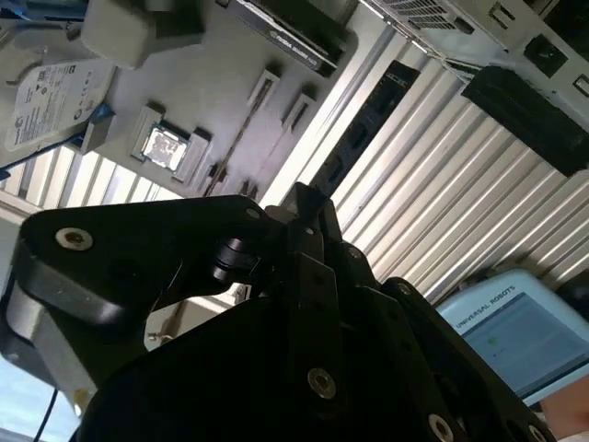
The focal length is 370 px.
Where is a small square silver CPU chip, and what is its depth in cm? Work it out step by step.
Position in the image: (164, 147)
Edges: (146, 139), (183, 157)
Apparent size = √((183 − 146)² + (157 − 139)²) = 41 px
True size ≈ 3.6 cm
Depth = focal length × true size / apparent size = 370 × 3.6 / 41 = 32.5 cm
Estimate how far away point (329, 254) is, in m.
0.122
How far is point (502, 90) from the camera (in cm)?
18.6
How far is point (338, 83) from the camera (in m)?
0.325
